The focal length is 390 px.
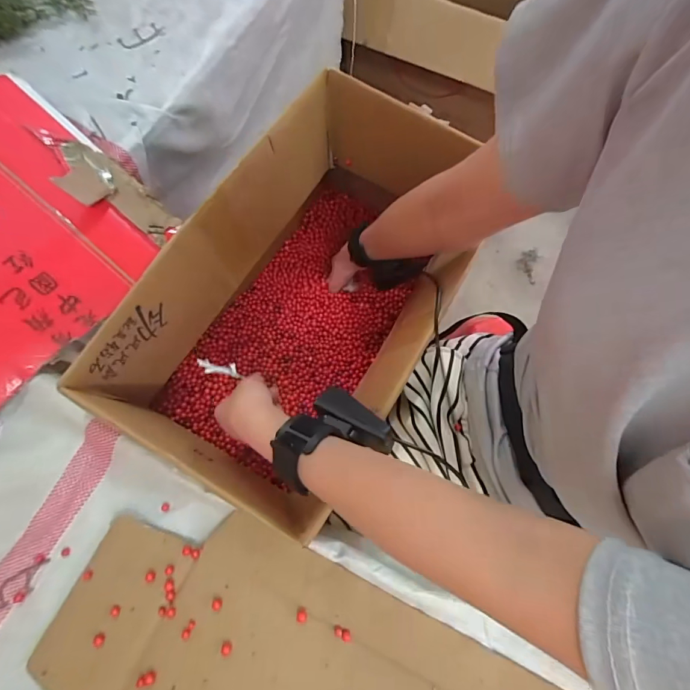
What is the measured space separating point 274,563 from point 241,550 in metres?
0.032

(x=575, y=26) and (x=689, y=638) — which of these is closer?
(x=689, y=638)

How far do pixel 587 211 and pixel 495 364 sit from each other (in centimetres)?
21.1

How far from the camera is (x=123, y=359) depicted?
0.383 m

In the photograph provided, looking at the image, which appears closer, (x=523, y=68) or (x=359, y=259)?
(x=523, y=68)

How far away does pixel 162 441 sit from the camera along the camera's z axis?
350mm

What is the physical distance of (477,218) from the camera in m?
0.298

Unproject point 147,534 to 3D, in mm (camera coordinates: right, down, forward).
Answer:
(-185, 177, 365)

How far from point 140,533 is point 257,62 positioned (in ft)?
2.225

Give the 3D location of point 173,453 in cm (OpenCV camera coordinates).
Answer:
(-14.9, 9.4, 33.8)

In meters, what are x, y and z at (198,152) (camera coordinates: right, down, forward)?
(-0.227, -0.299, 0.606)

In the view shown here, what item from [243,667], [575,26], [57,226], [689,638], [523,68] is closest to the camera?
[689,638]

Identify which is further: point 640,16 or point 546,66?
point 546,66

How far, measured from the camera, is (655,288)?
0.509 ft

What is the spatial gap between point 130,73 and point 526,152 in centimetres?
53.3

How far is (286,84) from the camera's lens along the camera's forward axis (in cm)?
85.7

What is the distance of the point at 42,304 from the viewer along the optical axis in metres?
0.391

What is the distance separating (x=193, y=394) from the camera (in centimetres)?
48.4

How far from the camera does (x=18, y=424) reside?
382 millimetres

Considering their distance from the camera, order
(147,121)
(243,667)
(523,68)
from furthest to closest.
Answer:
(147,121) > (243,667) > (523,68)

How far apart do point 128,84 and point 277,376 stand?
0.424 metres

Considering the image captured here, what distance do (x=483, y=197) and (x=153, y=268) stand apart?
0.989ft

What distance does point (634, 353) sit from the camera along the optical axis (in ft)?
0.521
